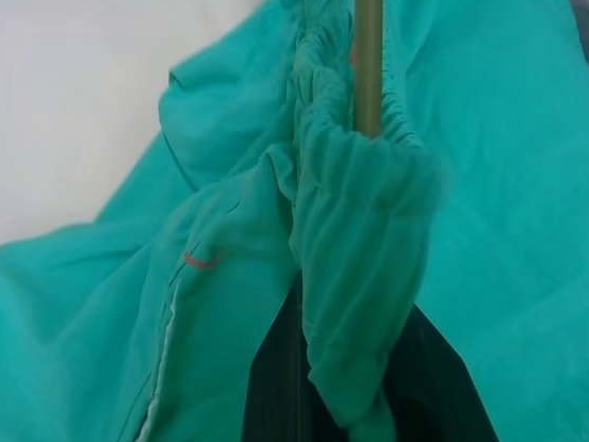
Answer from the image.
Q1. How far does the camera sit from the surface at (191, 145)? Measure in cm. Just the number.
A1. 15.8

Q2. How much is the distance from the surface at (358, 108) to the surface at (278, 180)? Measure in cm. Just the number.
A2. 4.0

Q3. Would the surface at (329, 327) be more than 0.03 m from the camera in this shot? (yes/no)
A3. Yes.

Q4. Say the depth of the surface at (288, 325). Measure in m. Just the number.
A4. 0.063

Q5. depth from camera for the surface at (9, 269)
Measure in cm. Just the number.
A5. 15.4

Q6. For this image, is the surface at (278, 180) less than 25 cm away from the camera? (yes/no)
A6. Yes.

